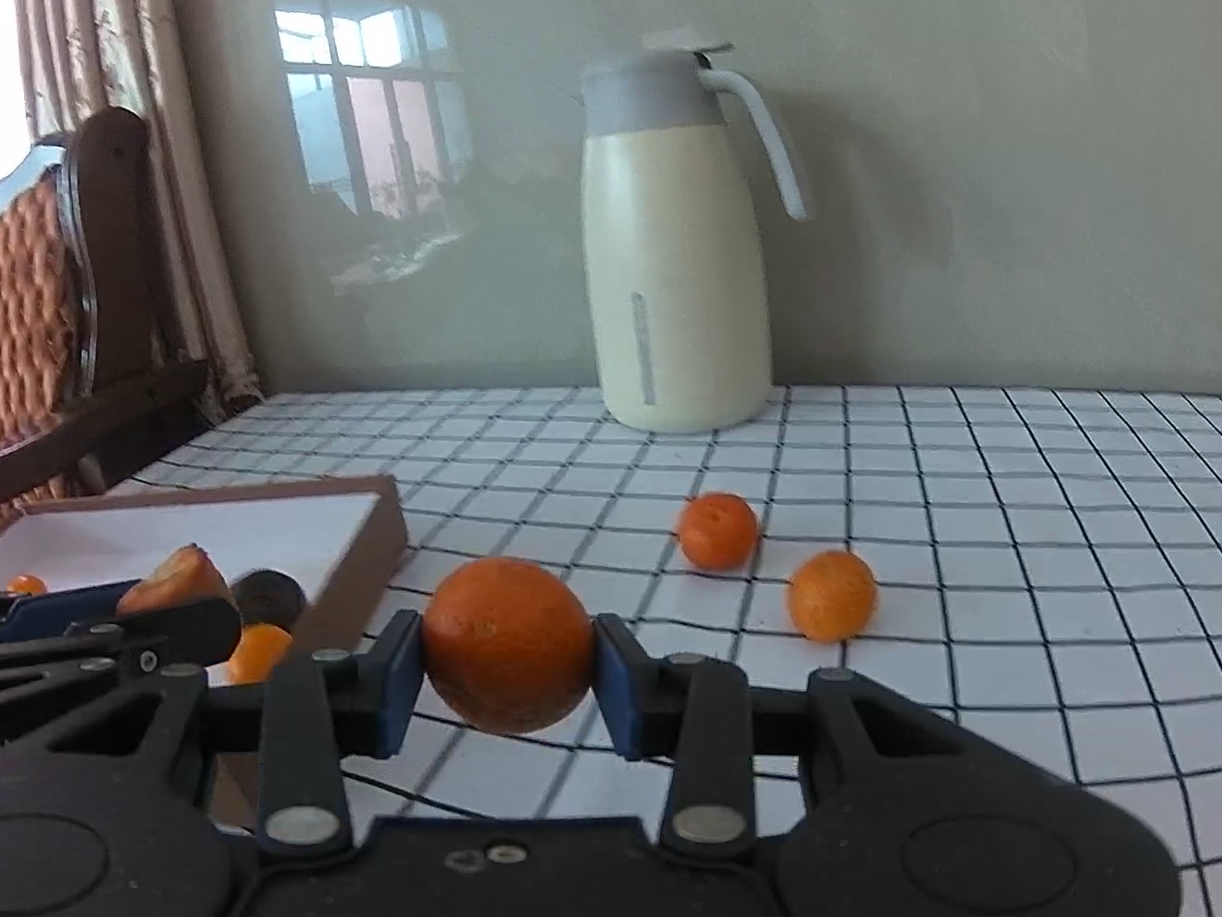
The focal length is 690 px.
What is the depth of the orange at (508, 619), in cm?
13.3
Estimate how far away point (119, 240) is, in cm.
68.5
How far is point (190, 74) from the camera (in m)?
0.70
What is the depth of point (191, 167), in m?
0.71
